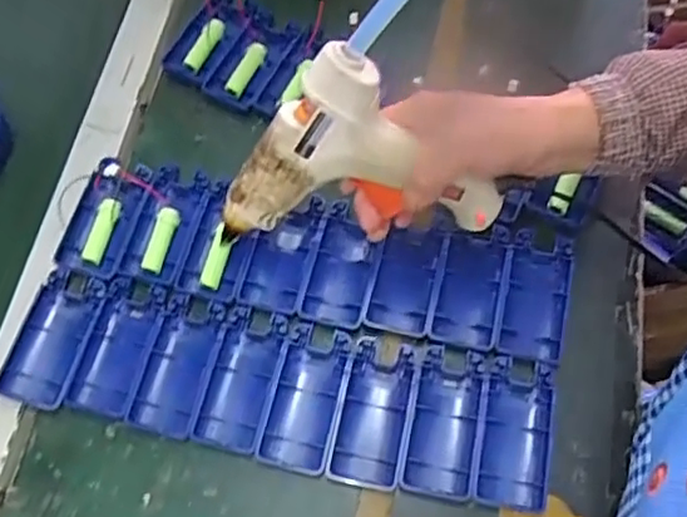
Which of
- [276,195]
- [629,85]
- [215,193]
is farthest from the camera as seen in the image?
[215,193]

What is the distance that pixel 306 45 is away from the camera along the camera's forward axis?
1.895 feet

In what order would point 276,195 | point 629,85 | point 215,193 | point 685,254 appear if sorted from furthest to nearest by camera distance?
point 685,254 > point 215,193 > point 276,195 > point 629,85

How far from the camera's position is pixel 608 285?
49.6 cm

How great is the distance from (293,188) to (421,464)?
19.3cm

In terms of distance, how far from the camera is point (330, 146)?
0.408m

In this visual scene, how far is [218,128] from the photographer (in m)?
0.563

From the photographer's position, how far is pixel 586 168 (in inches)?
16.69

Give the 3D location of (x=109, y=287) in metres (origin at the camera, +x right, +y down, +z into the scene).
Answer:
(-0.165, 0.021, 0.493)

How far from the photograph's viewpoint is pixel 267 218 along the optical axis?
0.457m

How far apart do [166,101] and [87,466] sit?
11.48 inches

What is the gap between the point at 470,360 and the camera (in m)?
0.461

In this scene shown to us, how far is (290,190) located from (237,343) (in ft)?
0.393

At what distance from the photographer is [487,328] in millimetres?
476

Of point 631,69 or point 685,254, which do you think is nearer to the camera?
point 631,69

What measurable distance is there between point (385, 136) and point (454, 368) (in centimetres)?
16.8

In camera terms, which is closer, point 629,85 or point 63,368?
point 629,85

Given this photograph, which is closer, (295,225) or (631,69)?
(631,69)

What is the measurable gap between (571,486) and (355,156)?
247mm

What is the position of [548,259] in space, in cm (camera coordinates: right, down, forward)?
(14.6, 0.0, 49.6)

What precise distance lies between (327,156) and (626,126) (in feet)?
0.566

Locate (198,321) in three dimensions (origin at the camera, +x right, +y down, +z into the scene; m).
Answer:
(-0.101, 0.044, 0.486)

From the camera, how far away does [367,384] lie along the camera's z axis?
0.471 metres
